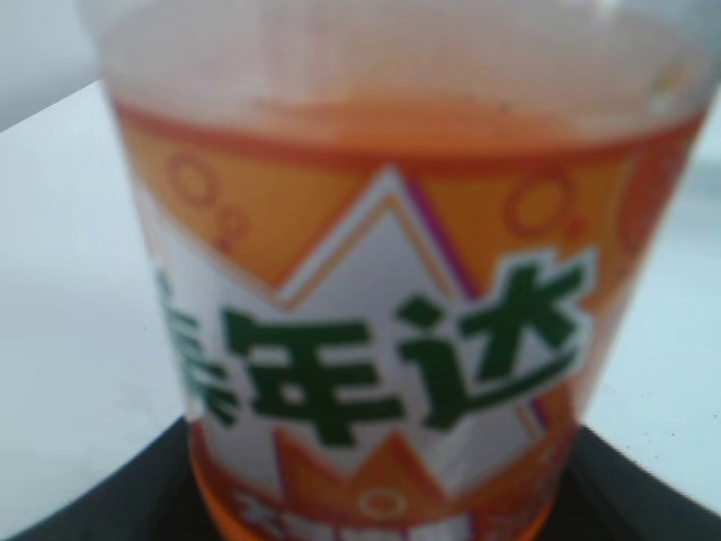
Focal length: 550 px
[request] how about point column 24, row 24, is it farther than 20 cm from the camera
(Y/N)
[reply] Y
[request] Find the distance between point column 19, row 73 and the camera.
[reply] Looking through the camera, point column 19, row 73 is about 42.5 cm away.
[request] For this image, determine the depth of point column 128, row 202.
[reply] The camera's distance to point column 128, row 202 comes out to 31.9 cm.
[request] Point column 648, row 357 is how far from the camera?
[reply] The estimated depth of point column 648, row 357 from the camera is 23.5 cm.
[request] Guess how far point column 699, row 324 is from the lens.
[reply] From the viewpoint of this photo, point column 699, row 324 is 25.2 cm away.
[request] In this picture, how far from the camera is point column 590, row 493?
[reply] The distance between the lens and point column 590, row 493 is 7.7 cm.
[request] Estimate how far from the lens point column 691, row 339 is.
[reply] The estimated depth of point column 691, row 339 from the camera is 24.4 cm.
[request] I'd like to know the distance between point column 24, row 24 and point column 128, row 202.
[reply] The estimated distance from point column 128, row 202 to point column 24, row 24 is 21.3 cm.
